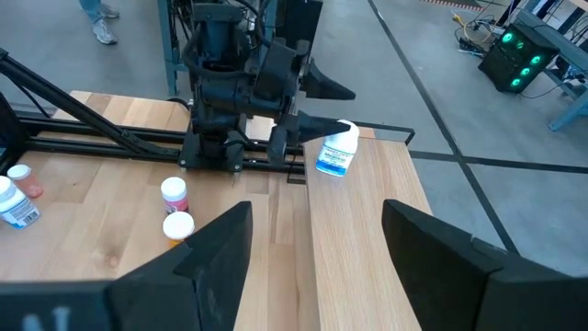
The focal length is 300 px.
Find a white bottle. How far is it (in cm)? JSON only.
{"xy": [340, 145], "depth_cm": 43.0}
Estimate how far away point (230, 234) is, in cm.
7.6
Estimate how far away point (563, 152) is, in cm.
206.6
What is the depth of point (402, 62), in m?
2.505
